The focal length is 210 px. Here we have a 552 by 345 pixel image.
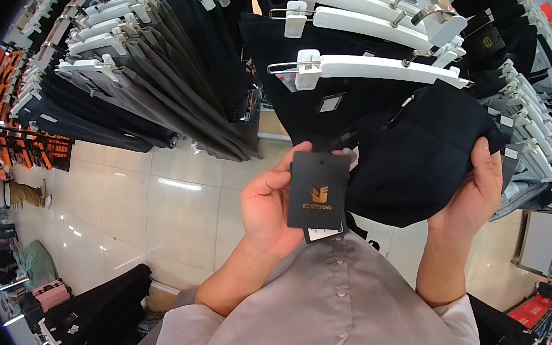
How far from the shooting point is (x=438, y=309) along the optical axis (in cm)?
18.5

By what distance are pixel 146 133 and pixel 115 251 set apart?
198.4cm

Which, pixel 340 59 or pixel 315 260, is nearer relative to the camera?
pixel 340 59

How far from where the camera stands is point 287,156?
22.8 cm

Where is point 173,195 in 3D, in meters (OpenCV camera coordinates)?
(-0.738, 0.160, 1.379)

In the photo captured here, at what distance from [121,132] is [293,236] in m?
1.25

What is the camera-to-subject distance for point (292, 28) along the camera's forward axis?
22.3 cm

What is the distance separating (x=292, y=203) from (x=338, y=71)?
15.4 centimetres

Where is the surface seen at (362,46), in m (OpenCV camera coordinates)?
(0.118, -0.180, 0.241)

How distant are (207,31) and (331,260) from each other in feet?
2.26

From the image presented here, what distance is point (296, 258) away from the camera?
324 millimetres

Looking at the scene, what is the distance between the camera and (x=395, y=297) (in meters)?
0.22

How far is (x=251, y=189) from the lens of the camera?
22.1 cm

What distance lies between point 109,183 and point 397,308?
85.30 inches

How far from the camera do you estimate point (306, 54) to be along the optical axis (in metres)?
0.20

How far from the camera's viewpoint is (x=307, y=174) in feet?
0.72

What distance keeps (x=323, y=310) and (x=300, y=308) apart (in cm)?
2.9

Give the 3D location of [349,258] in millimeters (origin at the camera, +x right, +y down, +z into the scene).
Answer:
(121, 143, 314)

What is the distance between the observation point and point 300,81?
8.88 inches
